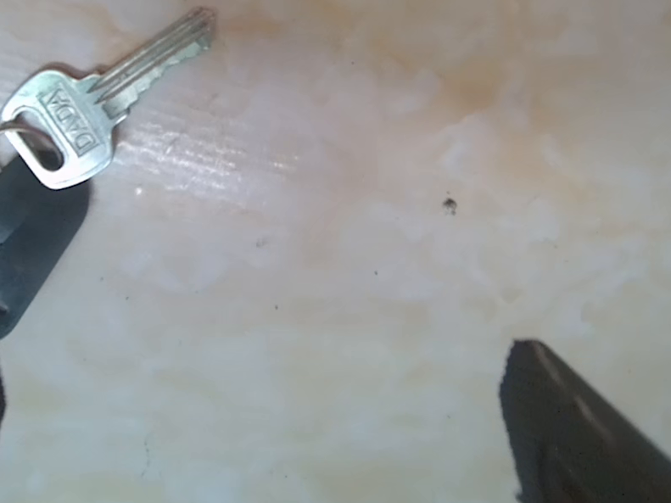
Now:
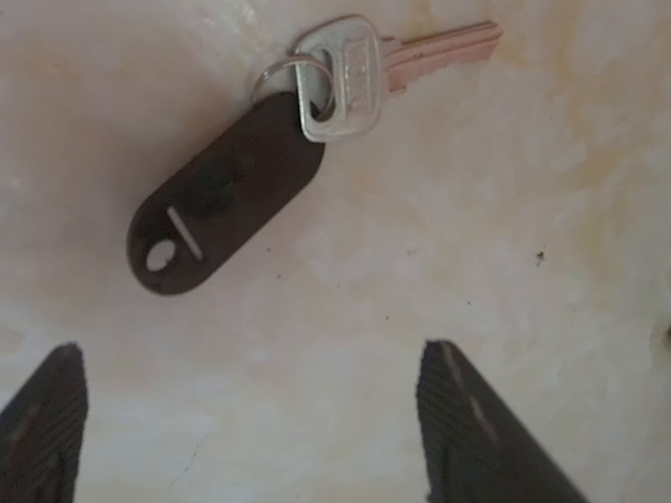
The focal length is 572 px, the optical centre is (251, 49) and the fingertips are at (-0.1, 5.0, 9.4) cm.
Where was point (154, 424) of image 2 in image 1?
[92, 430]
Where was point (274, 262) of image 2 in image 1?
[114, 287]
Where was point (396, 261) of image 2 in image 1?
[249, 255]
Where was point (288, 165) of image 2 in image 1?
[57, 211]
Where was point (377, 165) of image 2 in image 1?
[160, 178]
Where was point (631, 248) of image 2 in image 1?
[606, 155]
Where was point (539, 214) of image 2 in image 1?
[413, 162]
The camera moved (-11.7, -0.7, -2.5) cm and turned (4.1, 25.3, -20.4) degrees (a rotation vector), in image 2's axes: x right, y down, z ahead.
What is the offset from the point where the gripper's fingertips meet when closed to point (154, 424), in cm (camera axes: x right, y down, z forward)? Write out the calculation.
Same point in image 1: (92, 430)
Lens distortion: small
Corrected for the turn = (92, 430) rotated by (-4.1, -25.3, 20.4) degrees = (-474, 475)
Parallax in x = -474 - 154 = -628 px
Pixels from centre = -474 - 251 = -725 px
Depth = (focal length * move right - pixels from centre * move ahead) / parallax = (572 * (-11.7) - (-725) * (-2.5)) / (-628) = (-6692.4 - 1812.5) / (-628) = -8504.9 / (-628) = 13.5 cm
Right of the camera: about -2.3 cm
Down from the camera: about 8.3 cm
Offset = (right, down, depth) - fingertips = (-2.3, 8.3, 13.5) - (-0.1, 5.0, 9.4) = (-2.2, 3.3, 4.1) cm
Would closing now pinch that exact spot? no
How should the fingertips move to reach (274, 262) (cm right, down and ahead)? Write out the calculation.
Same point in image 1: (114, 287)
Lens distortion: small
Corrected for the turn = (114, 287) rotated by (-4.1, -25.3, 20.4) degrees = (-337, 276)
Parallax in x = -337 - 274 = -611 px
Pixels from centre = -337 - 251 = -588 px
Depth = (focal length * move right - pixels from centre * move ahead) / parallax = (572 * (-11.7) - (-588) * (-2.5)) / (-611) = (-6692.4 - 1470) / (-611) = -8162.4 / (-611) = 13.4 cm
Right of the camera: about 0.5 cm
Down from the camera: about 4.7 cm
Offset = (right, down, depth) - fingertips = (0.5, 4.7, 13.4) - (-0.1, 5.0, 9.4) = (0.6, -0.3, 4.0) cm
Would closing now pinch that exact spot? no
